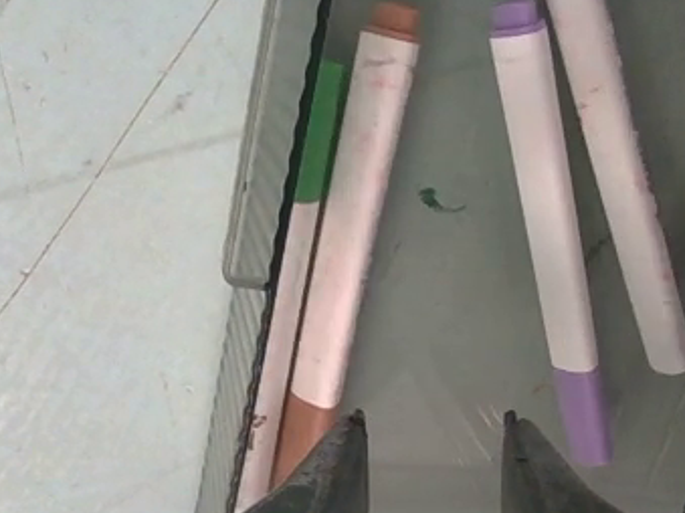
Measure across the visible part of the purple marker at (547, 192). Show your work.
True size ≈ 12.4 cm
Edge pixels: (512, 1), (598, 463)
Size in the image = √((598 - 512)² + (463 - 1)²) = 470 px
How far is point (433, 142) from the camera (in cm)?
21.1
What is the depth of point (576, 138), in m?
0.219
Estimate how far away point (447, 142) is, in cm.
21.2
